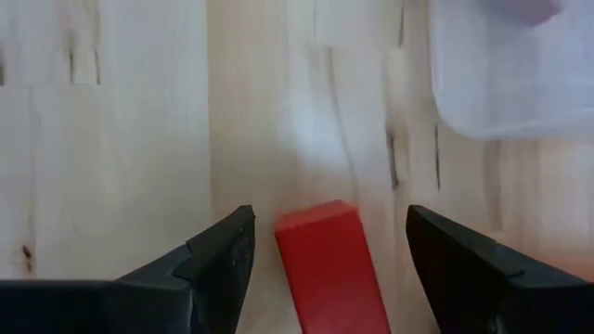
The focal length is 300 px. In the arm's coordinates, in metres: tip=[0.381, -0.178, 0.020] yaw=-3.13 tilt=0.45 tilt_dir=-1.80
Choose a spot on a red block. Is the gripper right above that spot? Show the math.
Red block: at (329, 270)
Going straight down, the gripper lands at: (330, 220)
Offset right in the image ≈ -0.001 m
Offset up in the image ≈ -0.016 m
Image right, in the arm's axes = (cos(yaw), sin(yaw)) = (cos(-3.13), sin(-3.13)) = (-1.000, -0.012)
Image up, in the arm's axes = (-sin(yaw), cos(yaw)) = (0.012, -1.000)
Move = offset right × image right + offset up × image up = -0.001 × (-1.000, -0.012) + (-0.016) × (0.012, -1.000) = (0.001, 0.016) m
New position = tip + move = (0.381, -0.178) + (0.001, 0.016) = (0.382, -0.162) m
Distance to move = √(0.001² + 0.016²) = 0.016 m
Lined up (within 0.02 m)? 0.016 < 0.02, so yes
